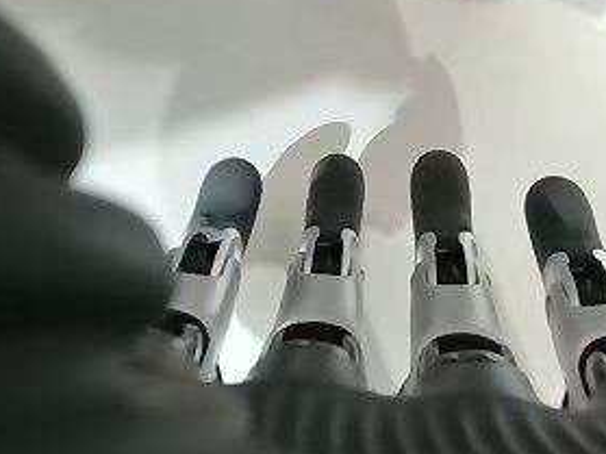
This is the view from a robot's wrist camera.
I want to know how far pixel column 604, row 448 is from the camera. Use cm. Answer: 6.9
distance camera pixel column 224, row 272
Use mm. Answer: 107
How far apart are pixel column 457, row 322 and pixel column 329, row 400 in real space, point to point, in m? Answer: 0.029
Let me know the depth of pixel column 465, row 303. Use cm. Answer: 9.9
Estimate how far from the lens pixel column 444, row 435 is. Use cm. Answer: 6.9
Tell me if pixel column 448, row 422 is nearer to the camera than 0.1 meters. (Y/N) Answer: Y
